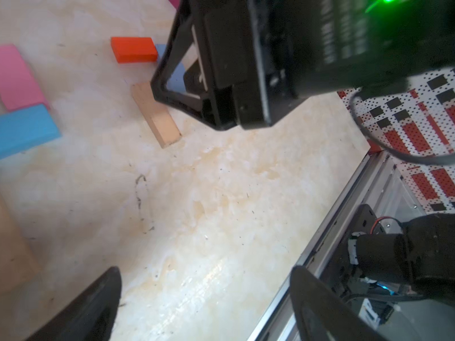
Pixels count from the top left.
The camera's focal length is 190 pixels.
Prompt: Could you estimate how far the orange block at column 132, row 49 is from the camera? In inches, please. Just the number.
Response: 9.1

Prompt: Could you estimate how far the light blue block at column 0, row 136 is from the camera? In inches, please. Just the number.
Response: 6.1

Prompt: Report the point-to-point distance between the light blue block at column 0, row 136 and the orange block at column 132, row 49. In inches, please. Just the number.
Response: 6.2

